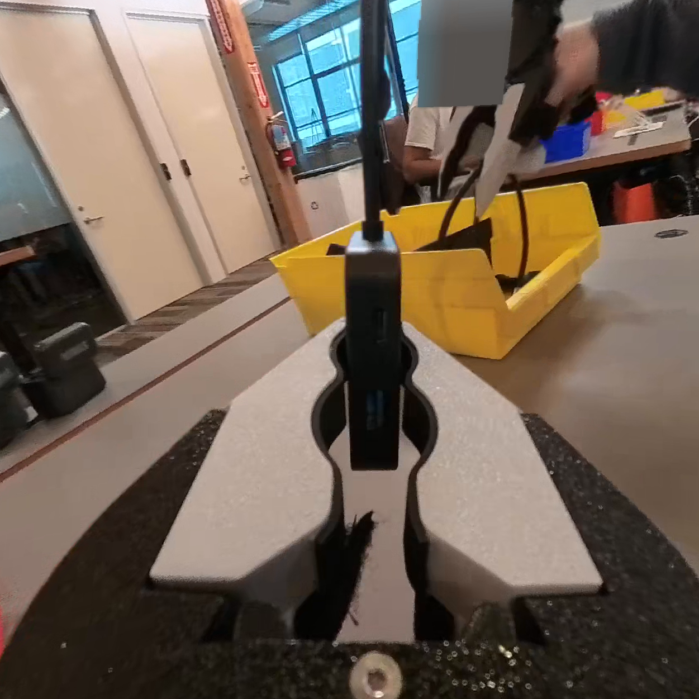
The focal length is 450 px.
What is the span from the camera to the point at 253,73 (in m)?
3.54

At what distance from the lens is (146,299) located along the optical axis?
432.6 cm

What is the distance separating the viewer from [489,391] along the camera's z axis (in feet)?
0.33

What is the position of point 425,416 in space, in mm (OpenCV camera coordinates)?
(17, 15, 95)

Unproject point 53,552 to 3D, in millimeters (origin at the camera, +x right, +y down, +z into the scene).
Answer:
(-200, 140, 313)

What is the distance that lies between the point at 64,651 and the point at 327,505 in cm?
3.8

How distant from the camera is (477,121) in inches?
16.24

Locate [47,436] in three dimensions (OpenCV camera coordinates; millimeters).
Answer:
(-323, 97, 501)

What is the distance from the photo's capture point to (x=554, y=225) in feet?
1.59

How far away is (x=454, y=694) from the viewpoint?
46 millimetres

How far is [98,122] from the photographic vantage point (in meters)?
4.00

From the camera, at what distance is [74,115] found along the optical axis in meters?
3.86

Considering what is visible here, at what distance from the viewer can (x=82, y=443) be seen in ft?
1.51
